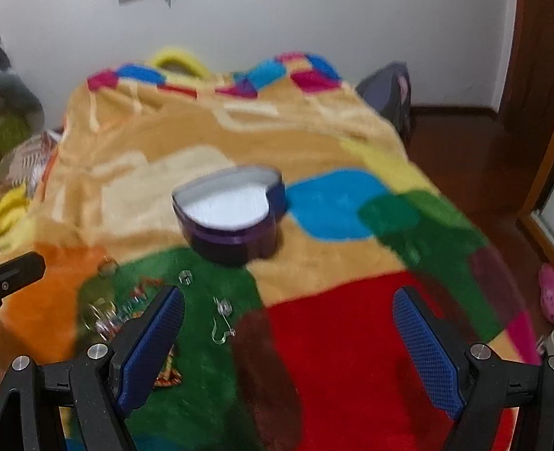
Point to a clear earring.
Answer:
(225, 313)

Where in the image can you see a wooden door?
(552,36)

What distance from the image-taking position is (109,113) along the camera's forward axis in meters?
0.582

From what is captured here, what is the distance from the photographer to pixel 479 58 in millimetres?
1369

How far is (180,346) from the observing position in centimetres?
17.7

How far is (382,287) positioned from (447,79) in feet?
6.205

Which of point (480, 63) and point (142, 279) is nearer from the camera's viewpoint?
point (142, 279)

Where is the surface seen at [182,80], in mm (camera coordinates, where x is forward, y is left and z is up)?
(757, 274, 412)

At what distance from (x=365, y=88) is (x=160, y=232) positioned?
4.696 feet

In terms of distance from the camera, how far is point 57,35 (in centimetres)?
104.1

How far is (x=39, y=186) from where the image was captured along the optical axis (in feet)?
1.778

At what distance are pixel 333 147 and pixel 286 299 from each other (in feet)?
0.702

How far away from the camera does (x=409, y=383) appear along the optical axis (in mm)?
144

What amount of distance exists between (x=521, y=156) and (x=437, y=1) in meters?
1.030

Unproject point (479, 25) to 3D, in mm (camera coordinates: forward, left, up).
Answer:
(1203, -1233, 1211)

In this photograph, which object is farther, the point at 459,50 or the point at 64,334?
the point at 459,50

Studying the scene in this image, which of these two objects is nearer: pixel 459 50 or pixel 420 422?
pixel 420 422

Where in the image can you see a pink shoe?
(552, 296)

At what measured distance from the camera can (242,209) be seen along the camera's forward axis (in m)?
0.254

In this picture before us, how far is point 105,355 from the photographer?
0.069m
